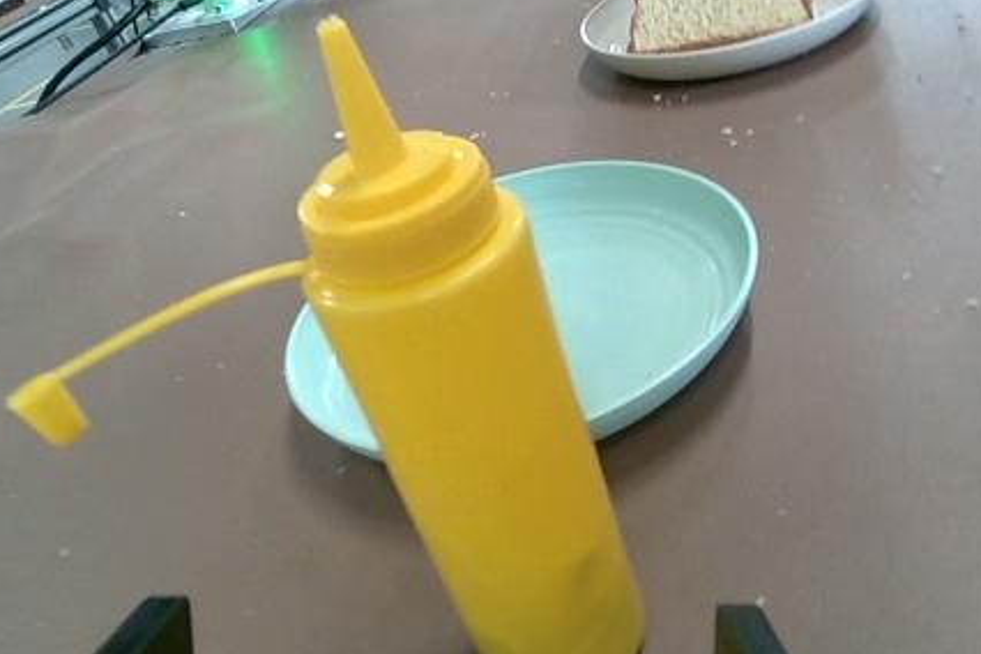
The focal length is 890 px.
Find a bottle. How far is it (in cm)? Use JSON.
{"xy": [427, 293], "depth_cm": 16.3}
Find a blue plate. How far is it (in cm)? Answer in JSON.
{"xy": [645, 247], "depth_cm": 39.5}
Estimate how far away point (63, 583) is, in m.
0.333
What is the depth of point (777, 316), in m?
0.345
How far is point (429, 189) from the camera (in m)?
0.163
